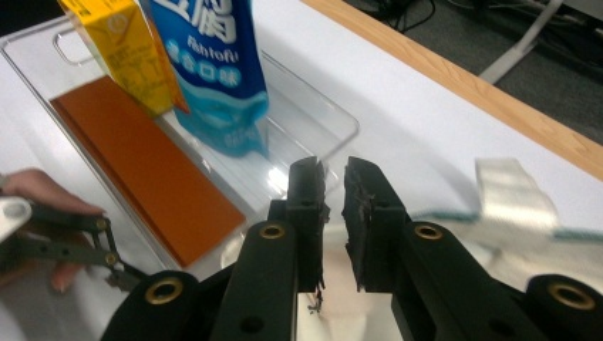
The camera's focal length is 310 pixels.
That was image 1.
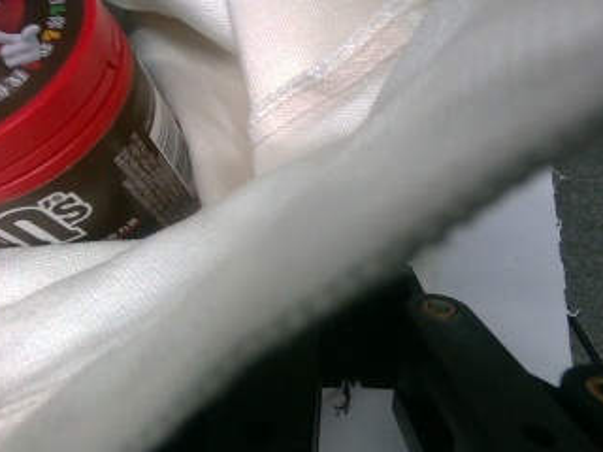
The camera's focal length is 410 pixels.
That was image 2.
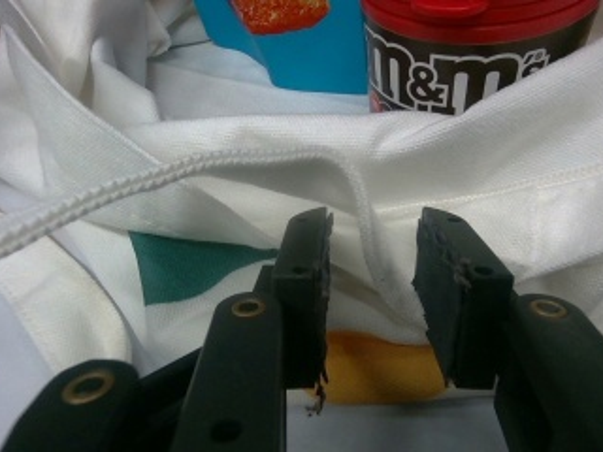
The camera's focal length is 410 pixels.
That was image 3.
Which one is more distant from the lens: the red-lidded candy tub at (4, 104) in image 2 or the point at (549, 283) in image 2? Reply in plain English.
Checking the red-lidded candy tub at (4, 104) in image 2 against the point at (549, 283) in image 2, the farther from the camera turns out to be the point at (549, 283) in image 2.
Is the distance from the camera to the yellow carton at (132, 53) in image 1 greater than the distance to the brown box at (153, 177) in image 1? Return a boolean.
True
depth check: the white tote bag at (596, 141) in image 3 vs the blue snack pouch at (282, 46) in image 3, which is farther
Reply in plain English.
As for the white tote bag at (596, 141) in image 3 and the blue snack pouch at (282, 46) in image 3, the farther away is the blue snack pouch.
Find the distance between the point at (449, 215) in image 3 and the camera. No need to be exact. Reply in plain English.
The camera is separated from the point at (449, 215) in image 3 by 3 inches.
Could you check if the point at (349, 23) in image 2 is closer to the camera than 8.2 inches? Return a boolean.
True
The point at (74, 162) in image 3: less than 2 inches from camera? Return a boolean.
False
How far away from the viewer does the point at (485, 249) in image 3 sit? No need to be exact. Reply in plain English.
The camera sees the point at (485, 249) in image 3 at a depth of 3 inches.
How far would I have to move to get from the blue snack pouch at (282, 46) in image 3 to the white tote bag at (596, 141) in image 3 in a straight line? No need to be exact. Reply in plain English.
Straight-line distance, the blue snack pouch at (282, 46) in image 3 to the white tote bag at (596, 141) in image 3: 5 inches.
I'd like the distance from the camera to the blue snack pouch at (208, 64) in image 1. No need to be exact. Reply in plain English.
Measured from the camera, the blue snack pouch at (208, 64) in image 1 is 8 inches away.
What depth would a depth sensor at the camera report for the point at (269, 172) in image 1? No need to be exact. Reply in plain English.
Relative to the camera, the point at (269, 172) in image 1 sits at a depth of 11 inches.
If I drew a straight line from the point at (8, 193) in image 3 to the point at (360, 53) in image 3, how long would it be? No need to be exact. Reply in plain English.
The point at (360, 53) in image 3 lies at a distance from the point at (8, 193) in image 3 of about 7 inches.
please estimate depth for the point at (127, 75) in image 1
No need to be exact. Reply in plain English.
The range from the camera to the point at (127, 75) in image 1 is 10 inches.
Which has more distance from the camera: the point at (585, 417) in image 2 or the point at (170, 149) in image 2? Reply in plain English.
Ranking the point at (170, 149) in image 2 and the point at (585, 417) in image 2 by depth, the farther comes out as the point at (170, 149) in image 2.
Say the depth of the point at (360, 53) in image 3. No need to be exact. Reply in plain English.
As far as I can tell, the point at (360, 53) in image 3 is 7 inches from the camera.
